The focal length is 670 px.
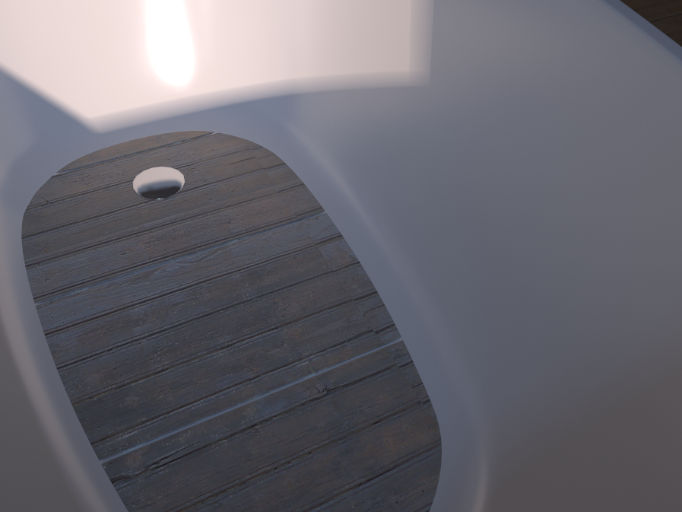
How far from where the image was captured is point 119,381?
1238 mm

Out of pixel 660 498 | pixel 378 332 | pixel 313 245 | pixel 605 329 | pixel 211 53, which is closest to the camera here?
pixel 660 498

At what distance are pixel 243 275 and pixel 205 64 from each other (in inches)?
25.8

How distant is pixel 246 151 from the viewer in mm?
1717

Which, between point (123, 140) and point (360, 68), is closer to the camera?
point (360, 68)

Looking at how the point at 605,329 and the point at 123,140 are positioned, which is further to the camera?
the point at 123,140

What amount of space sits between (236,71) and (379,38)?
48 cm

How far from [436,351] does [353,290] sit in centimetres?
23

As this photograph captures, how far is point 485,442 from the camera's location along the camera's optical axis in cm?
115

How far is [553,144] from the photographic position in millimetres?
1051

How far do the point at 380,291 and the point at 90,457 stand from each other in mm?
637

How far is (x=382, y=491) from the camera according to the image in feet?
3.68

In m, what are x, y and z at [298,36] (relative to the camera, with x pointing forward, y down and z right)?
(1.66, -0.54, -0.10)

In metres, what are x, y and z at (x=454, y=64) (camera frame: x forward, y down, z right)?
(1.25, -0.35, 0.21)

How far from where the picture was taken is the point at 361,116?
1.53 meters

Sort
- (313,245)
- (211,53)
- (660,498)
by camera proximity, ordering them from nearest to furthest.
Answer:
(660,498), (313,245), (211,53)

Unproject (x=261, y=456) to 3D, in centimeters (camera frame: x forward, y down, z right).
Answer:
(115, 34, -14)

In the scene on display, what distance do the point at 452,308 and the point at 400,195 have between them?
29 cm

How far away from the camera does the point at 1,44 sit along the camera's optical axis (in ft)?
5.14

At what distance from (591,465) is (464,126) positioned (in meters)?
0.63

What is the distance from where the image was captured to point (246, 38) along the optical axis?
1.73m

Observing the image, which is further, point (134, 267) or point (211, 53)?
point (211, 53)

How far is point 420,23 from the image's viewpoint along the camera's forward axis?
1.32m
